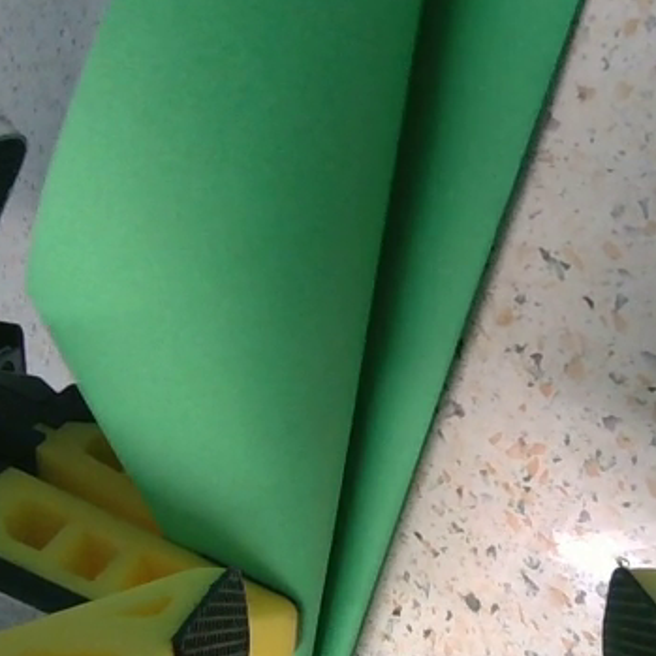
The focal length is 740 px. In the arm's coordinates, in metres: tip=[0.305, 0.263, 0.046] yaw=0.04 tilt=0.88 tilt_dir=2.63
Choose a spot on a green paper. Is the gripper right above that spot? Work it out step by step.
Green paper: at (237, 147)
Going straight down, the gripper lands at: (590, 537)
Offset right in the picture: about -0.028 m
Offset up in the picture: about 0.060 m
Picture right, in the arm's axes = (cos(yaw), sin(yaw)) = (cos(0.04), sin(0.04)) = (0.999, 0.040)
Picture up, in the arm's axes = (-sin(yaw), cos(yaw)) = (-0.040, 0.999)
Move = offset right * picture right + offset up * picture up = -0.028 * (0.999, 0.040) + 0.060 * (-0.040, 0.999) = (-0.030, 0.059) m
New position = tip + move = (0.305, 0.263) + (-0.030, 0.059) = (0.275, 0.322) m
Length of the move = sqrt((-0.030)^2 + 0.059^2) = 0.066 m
Lined up (within 0.02 m)? 0.066 >= 0.02, so no
